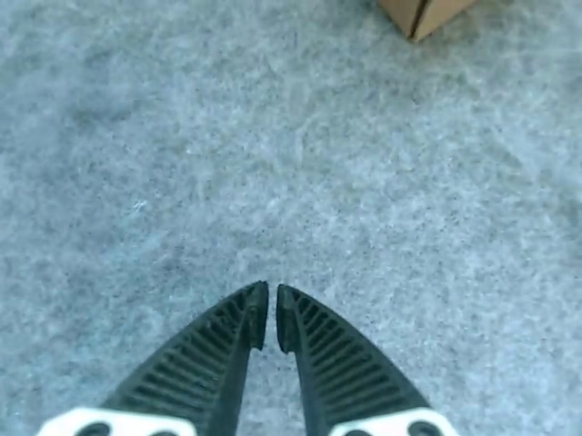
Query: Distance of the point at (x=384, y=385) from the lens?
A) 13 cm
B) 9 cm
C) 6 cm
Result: B
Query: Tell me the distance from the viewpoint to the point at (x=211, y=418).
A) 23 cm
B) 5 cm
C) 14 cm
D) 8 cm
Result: D
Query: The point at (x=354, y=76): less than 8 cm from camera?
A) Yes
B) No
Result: B
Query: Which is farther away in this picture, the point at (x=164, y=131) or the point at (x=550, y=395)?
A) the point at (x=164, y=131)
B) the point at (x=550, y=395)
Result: A
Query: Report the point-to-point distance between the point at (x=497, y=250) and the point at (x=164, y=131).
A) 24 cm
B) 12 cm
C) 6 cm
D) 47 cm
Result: B
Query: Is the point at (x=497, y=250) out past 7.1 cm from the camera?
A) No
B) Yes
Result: B
